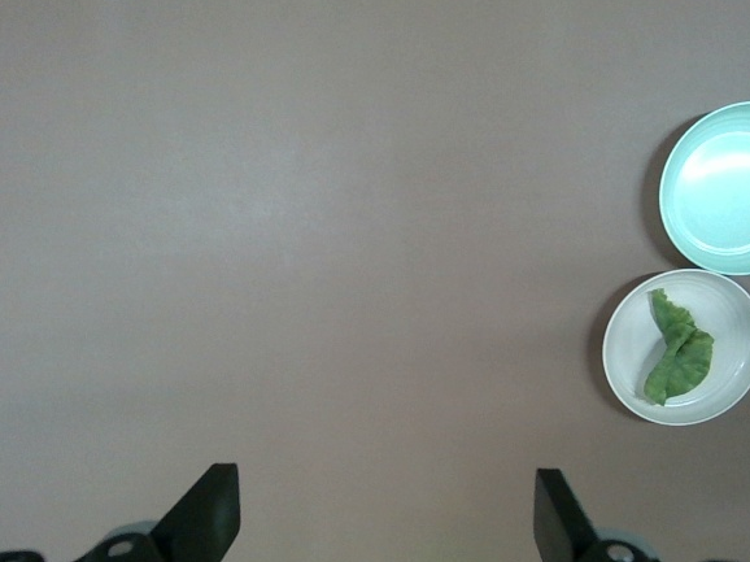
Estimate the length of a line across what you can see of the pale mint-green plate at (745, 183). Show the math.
Real span: about 19.7 cm
Edge pixels: (744, 103), (744, 273)
Span in pixels = 273 - 103 = 170 px
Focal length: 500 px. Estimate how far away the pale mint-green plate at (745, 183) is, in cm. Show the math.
Distance = focal length * real span / span in pixels = 500 * 19.7 / 170 = 57.9 cm
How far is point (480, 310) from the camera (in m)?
0.636
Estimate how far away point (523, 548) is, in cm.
68.5
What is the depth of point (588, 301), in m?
0.632
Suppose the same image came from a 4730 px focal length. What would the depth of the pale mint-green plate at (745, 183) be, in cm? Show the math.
Distance = focal length * real span / span in pixels = 4730 * 19.7 / 170 = 548.1 cm
